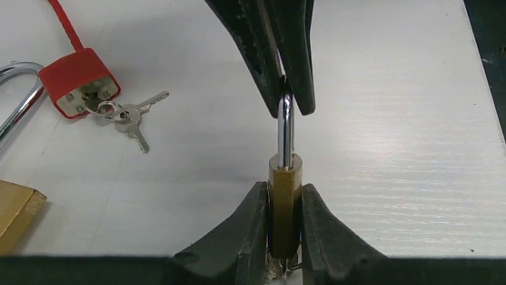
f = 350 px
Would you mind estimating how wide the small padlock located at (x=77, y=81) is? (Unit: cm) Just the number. 3.3
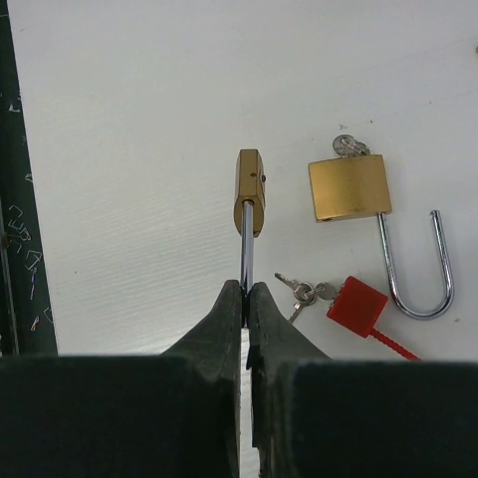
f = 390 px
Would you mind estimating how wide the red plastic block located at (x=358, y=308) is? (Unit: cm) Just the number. 3.1
